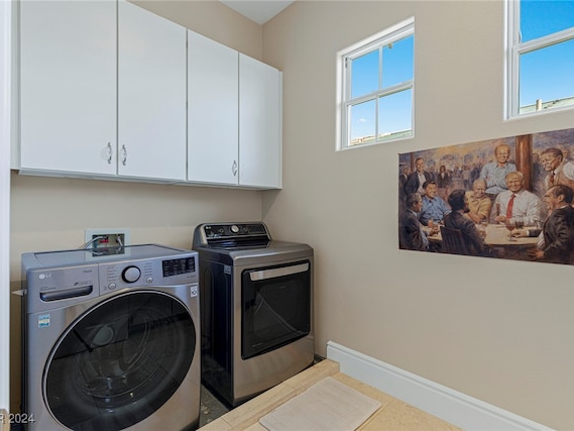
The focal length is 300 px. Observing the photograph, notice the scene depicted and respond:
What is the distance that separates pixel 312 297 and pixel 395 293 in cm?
61

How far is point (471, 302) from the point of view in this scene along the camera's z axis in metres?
1.46

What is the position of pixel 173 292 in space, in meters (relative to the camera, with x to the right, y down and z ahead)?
(-0.54, 0.37, 1.45)

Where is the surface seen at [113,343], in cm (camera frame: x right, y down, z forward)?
(-75, 56, 134)

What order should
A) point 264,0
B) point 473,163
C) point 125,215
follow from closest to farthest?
point 473,163, point 125,215, point 264,0

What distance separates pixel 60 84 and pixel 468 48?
1.99 meters

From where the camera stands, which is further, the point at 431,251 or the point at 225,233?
the point at 225,233

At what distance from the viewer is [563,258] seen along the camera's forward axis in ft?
3.95

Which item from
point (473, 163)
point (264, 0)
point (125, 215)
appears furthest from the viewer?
point (264, 0)

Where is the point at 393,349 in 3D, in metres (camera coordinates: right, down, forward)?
(0.65, 0.81, 1.76)

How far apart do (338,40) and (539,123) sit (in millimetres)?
1349

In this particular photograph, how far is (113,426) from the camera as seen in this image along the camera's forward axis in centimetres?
131

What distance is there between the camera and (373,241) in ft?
6.07

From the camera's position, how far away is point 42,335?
1.16 m

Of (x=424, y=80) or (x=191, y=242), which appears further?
(x=191, y=242)

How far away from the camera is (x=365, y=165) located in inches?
74.2

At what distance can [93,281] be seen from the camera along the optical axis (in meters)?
1.25

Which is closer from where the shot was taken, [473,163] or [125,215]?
[473,163]

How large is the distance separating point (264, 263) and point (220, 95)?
1.17m

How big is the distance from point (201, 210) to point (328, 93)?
1.27 meters

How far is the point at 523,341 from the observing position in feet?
4.31

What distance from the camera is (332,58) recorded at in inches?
81.8

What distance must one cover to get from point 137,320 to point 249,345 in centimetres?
64
